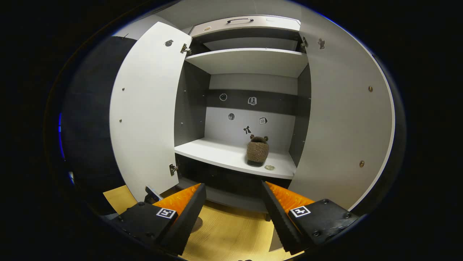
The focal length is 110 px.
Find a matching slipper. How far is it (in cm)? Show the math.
Location: (257, 152)
Edges: (246, 149), (268, 152)
Size in pixels = √((268 − 246)² + (152 − 149)²) = 22 px
Actual size ≈ 7.8 cm
Distance = focal length × actual size / size in pixels = 110 × 7.8 / 22 = 39.0 cm
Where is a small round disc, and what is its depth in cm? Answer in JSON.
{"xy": [269, 167], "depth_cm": 36.6}
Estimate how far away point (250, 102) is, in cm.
57.8
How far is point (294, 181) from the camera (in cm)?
27.8
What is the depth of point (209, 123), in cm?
67.0
